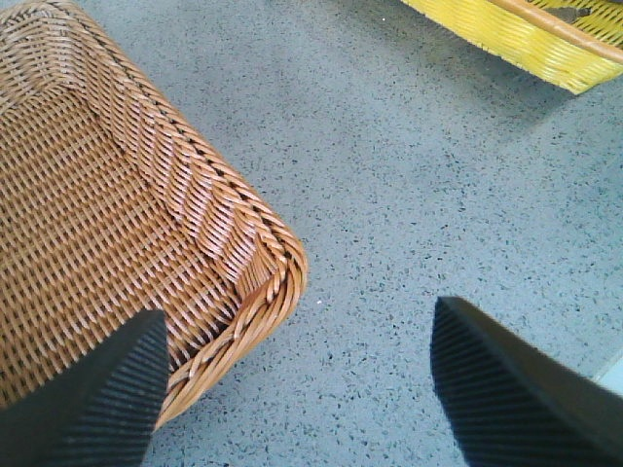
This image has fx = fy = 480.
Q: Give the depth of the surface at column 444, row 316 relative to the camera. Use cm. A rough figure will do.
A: 11 cm
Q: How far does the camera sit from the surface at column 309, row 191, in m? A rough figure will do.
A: 0.34 m
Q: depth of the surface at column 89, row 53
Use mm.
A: 363 mm
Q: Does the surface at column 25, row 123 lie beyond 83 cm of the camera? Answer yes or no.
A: no
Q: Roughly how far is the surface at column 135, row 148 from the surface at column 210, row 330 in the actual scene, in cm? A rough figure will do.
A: 15 cm
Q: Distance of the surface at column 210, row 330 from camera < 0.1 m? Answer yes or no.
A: no
